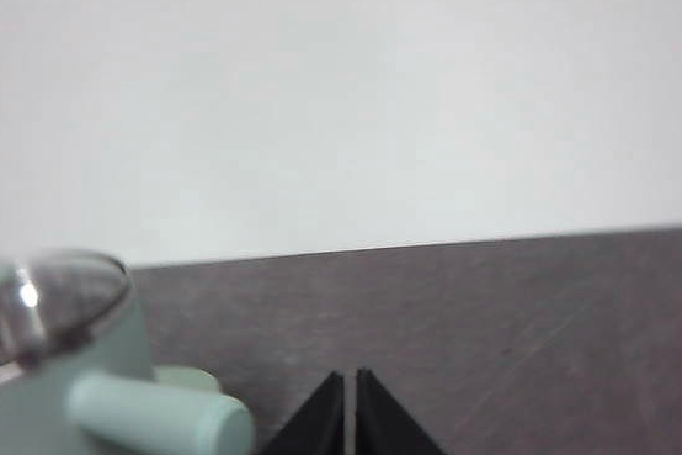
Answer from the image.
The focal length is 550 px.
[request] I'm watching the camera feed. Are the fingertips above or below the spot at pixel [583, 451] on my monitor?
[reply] above
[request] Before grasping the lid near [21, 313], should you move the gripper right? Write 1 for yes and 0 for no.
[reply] 0
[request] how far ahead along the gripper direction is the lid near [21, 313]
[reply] 0.192 m
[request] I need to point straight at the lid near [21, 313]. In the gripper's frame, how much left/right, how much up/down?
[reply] left: 0.193 m and down: 0.079 m
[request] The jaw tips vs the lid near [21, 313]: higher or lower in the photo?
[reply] lower
